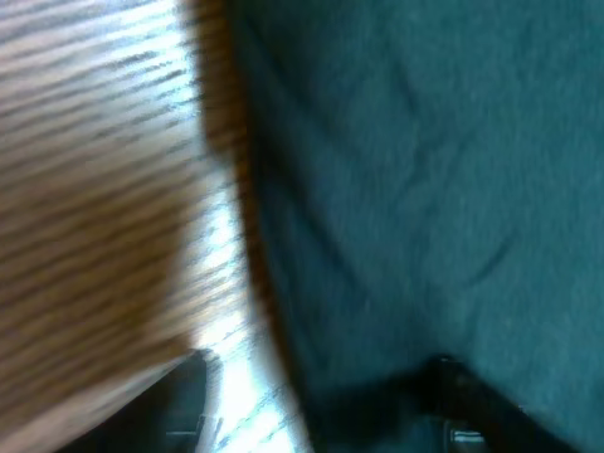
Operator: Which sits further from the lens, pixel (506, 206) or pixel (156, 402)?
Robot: pixel (506, 206)
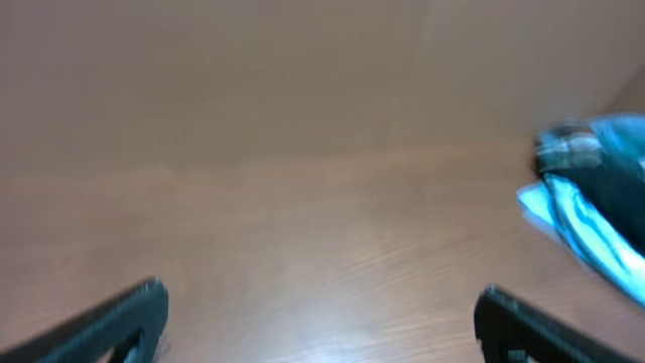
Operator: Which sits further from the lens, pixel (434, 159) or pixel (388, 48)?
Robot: pixel (434, 159)
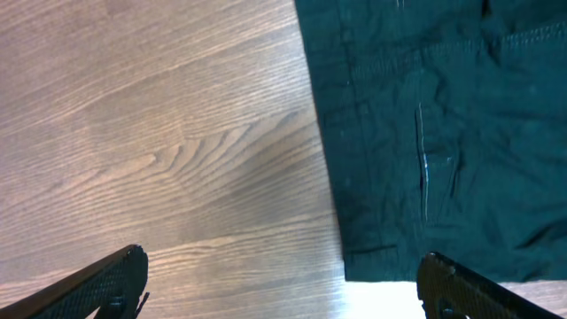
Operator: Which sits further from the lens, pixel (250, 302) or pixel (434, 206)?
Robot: pixel (250, 302)
